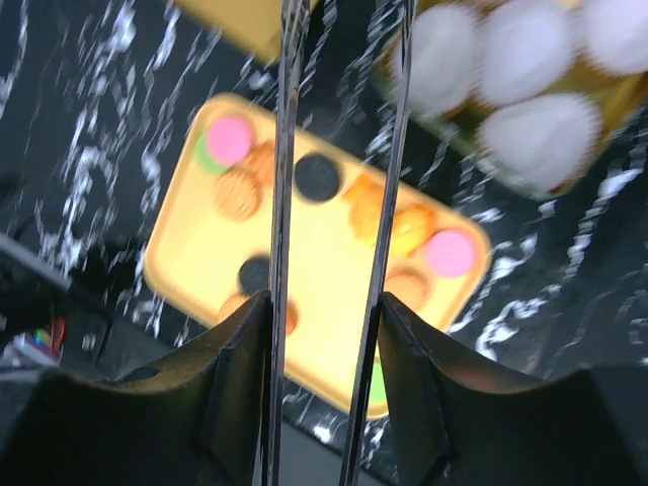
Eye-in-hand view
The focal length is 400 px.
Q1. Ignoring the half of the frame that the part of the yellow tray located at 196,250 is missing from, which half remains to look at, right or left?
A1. left

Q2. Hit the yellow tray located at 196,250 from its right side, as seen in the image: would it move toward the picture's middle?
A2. no

